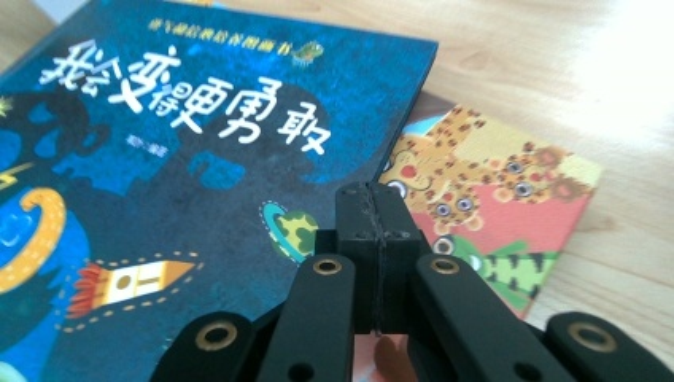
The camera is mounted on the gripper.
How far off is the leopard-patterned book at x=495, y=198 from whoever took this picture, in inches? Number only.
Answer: 4.6
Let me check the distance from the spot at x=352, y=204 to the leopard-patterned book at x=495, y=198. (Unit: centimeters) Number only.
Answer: 5.9
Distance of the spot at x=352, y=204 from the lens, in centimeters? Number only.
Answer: 8.6
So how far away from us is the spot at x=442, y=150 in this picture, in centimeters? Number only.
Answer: 12.9
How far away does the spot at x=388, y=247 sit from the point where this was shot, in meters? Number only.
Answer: 0.071
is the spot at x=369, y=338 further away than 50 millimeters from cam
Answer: yes
